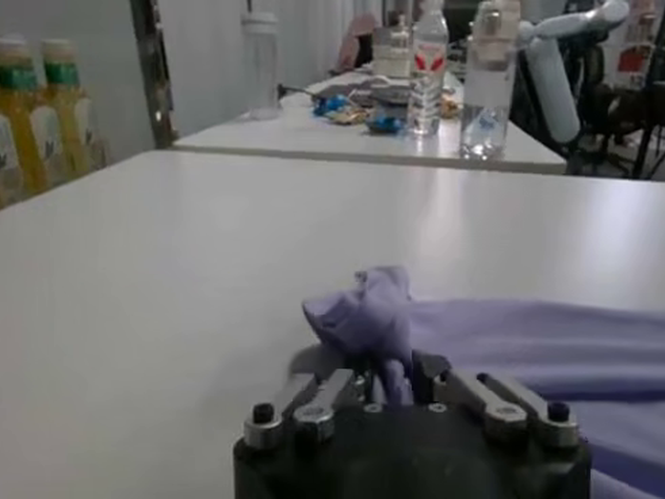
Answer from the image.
**Question:** What's the depth of the surface at (58,137) in this frame?
**Answer:** 697 mm.

**Question:** depth from camera for the surface at (324,138)
**Answer:** 757 mm.

**Question:** depth check: the surface at (229,134) beyond the surface at (198,163)?
**Answer:** Yes.

